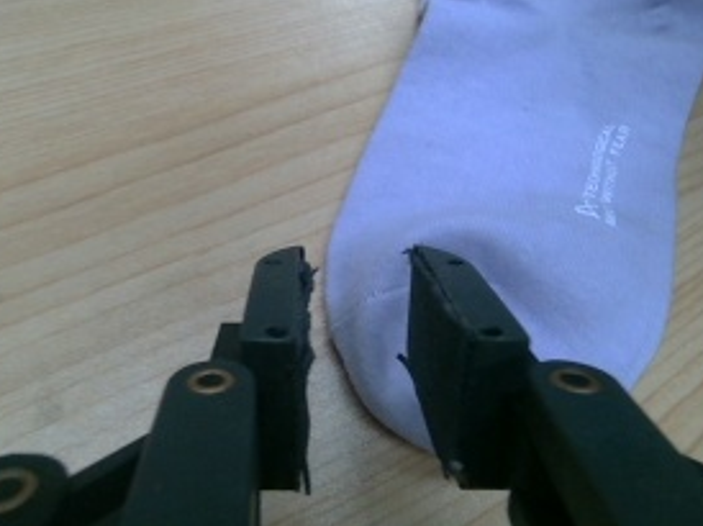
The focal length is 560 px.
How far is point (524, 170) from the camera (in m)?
0.145
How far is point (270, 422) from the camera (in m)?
0.078
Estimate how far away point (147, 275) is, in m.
0.134
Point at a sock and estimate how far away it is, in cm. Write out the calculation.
Location: (516, 170)
Endpoints: (360, 164), (673, 224)
Size in the image = sqrt((673 - 360)^2 + (224 - 164)^2) = 319 px
Physical size ≈ 8.0 cm
Depth = focal length * physical size / size in the image = 560 * 8.0 / 319 = 14.0 cm
